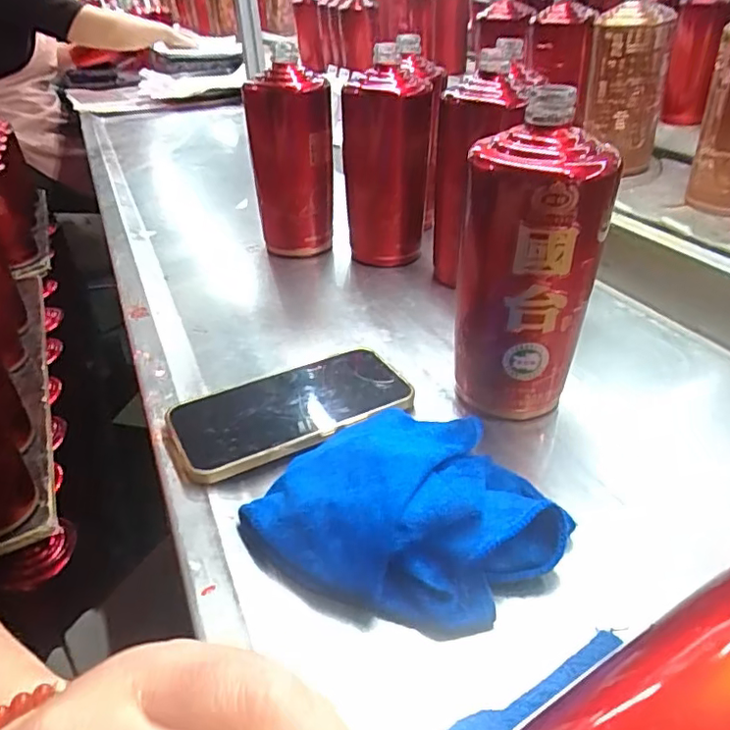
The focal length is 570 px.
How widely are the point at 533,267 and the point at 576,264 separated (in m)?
0.023

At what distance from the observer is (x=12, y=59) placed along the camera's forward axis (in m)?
1.506

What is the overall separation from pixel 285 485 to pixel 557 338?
182mm

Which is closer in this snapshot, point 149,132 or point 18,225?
point 18,225

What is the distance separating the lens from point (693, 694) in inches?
5.67

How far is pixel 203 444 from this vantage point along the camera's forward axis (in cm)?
35.9

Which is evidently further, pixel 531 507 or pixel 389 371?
pixel 389 371

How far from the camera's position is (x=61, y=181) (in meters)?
1.496

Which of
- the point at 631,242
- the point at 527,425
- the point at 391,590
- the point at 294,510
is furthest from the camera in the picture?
the point at 631,242

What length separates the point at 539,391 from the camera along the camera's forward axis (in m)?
0.367

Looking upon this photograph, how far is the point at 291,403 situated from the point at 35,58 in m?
1.506

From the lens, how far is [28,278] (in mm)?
944

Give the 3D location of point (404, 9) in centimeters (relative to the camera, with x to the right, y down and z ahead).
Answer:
(8.7, -77.7, 125.5)

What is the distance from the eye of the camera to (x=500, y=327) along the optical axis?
1.117ft

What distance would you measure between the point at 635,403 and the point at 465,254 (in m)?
0.159

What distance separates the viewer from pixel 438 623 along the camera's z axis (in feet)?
0.877

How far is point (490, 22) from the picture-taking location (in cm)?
65.3

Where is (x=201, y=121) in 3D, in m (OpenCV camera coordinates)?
(-0.350, -0.523, 1.231)

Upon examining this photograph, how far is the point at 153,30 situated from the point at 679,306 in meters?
1.267

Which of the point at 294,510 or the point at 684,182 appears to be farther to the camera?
the point at 684,182

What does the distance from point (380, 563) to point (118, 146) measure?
3.202 ft

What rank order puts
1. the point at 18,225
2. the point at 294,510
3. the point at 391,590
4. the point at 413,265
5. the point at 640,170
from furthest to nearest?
the point at 18,225, the point at 640,170, the point at 413,265, the point at 294,510, the point at 391,590

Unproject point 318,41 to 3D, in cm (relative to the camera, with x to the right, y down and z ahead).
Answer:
(-10.5, -72.6, 129.0)
